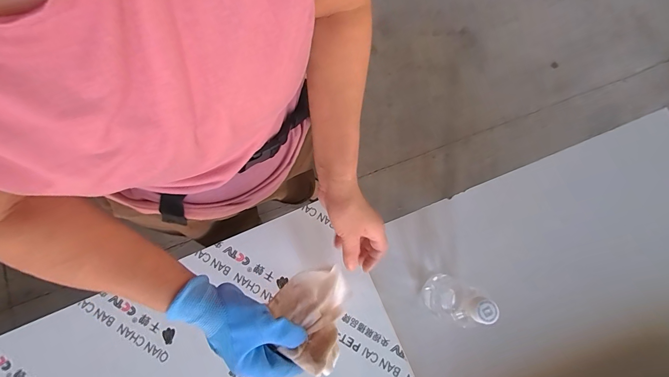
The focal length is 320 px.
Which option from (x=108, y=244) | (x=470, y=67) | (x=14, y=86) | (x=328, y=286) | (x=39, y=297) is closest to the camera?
(x=14, y=86)

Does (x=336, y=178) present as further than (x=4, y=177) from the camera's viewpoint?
Yes

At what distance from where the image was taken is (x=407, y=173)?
1.587 metres

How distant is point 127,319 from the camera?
0.536m

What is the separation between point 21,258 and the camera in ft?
1.015

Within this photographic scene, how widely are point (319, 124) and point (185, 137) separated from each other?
169 millimetres

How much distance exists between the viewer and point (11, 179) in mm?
224

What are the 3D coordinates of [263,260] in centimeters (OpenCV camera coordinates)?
(-12.3, 12.5, 56.3)

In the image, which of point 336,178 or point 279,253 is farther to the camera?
point 279,253

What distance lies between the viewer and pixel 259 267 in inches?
22.01

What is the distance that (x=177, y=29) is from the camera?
198mm

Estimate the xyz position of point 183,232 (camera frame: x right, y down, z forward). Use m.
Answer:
(-0.255, 0.074, 0.547)

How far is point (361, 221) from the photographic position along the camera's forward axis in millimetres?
384

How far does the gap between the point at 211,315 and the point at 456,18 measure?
6.383ft

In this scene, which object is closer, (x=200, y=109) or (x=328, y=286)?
(x=200, y=109)

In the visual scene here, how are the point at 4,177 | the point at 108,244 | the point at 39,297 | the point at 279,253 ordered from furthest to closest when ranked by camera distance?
1. the point at 39,297
2. the point at 279,253
3. the point at 108,244
4. the point at 4,177

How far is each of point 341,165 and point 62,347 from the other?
0.556 metres

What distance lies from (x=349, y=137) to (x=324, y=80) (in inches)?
2.80

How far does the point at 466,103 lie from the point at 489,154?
292 mm

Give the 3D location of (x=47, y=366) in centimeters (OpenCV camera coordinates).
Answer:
(-45.9, 28.4, 51.8)

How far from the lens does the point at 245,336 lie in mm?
337

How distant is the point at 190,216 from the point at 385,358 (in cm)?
37.8

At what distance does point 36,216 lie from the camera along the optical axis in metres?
0.311
